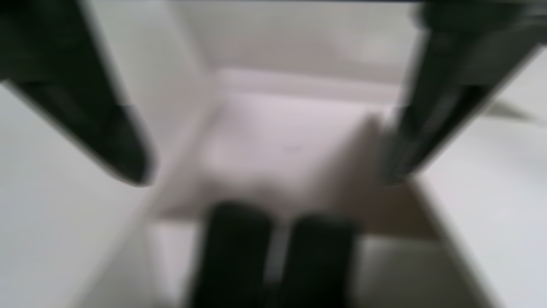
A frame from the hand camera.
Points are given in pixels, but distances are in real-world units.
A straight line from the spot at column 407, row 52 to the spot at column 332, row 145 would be 0.153 m long.
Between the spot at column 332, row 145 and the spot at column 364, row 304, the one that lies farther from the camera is the spot at column 332, row 145.
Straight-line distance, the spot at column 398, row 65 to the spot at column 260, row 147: 0.213 m.
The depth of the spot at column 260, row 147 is 0.440 m.
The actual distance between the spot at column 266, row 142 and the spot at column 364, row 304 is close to 0.235 m.
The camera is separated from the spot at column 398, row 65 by 0.397 m.
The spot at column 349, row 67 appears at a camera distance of 0.398 m.
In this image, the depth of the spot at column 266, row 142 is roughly 0.435 m.
